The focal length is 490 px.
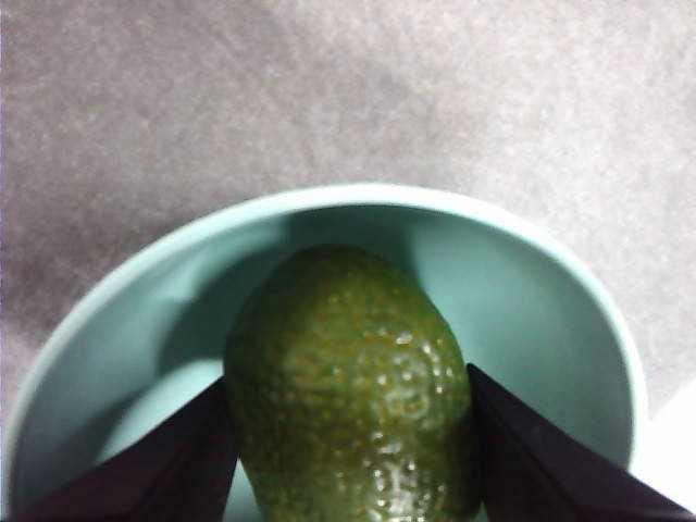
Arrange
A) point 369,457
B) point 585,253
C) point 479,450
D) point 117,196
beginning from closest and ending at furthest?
point 369,457
point 479,450
point 117,196
point 585,253

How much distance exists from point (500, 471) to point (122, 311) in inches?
3.20

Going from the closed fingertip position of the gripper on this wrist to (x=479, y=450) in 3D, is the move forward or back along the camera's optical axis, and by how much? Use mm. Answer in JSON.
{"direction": "back", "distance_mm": 19}

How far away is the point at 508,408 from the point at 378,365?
0.030 m

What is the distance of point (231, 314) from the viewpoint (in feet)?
0.415

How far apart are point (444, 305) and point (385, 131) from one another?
1.98 inches

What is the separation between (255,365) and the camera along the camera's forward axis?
0.293 feet

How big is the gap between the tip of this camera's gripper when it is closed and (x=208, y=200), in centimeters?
6.1

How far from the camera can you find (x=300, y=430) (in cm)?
8.5

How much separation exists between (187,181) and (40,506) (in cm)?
8.0

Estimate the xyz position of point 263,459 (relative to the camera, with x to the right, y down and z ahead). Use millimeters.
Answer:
(-17, 36, 90)

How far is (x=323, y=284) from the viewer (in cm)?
9.3

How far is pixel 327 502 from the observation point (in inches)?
3.32

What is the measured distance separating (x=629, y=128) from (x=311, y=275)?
0.108 m

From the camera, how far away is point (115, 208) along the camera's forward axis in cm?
12.7

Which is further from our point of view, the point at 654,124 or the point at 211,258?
the point at 654,124

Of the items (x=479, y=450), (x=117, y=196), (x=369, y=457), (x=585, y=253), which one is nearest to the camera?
(x=369, y=457)

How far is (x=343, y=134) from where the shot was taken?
0.429 feet

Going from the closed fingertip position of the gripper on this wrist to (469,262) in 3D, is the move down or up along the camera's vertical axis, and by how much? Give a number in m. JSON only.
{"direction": "up", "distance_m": 0.029}

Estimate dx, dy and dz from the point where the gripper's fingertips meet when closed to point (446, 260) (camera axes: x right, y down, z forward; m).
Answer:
(0.022, -0.030, 0.004)

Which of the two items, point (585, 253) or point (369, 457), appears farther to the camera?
point (585, 253)

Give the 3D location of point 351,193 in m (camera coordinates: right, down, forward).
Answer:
(-0.001, -0.013, 0.095)

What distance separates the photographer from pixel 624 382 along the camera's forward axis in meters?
0.130

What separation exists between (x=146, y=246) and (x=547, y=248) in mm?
102

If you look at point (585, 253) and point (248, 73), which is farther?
point (585, 253)

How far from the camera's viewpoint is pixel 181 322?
0.386 feet

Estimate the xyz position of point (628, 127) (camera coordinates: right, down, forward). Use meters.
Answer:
(0.079, -0.039, 0.144)
